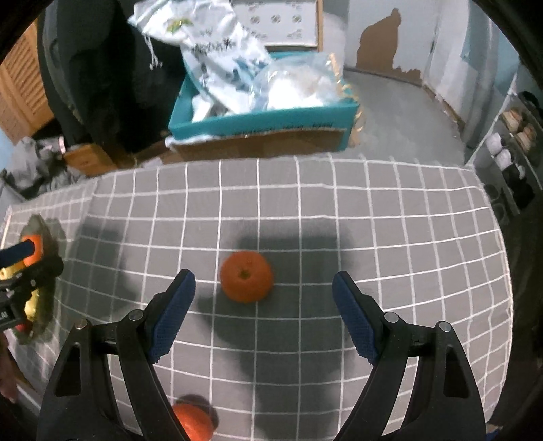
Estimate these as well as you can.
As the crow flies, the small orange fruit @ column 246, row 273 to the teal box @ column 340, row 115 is 0.318 m.
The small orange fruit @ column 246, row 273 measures 0.042 m across.
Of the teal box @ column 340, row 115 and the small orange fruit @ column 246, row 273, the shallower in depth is the small orange fruit.
